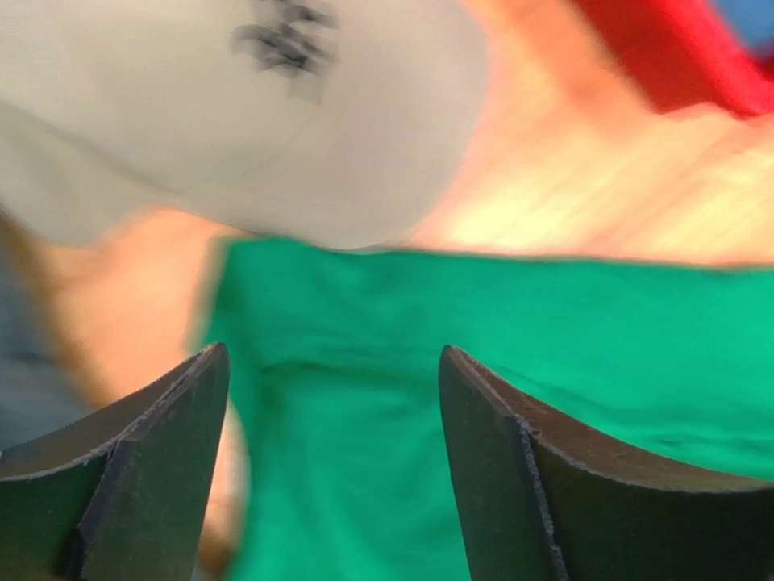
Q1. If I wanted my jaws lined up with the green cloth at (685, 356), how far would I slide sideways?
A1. The lateral shift required before the jaws line up with the green cloth at (685, 356) is 8 inches right.

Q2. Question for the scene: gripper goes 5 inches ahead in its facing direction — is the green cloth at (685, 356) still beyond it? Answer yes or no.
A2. No.

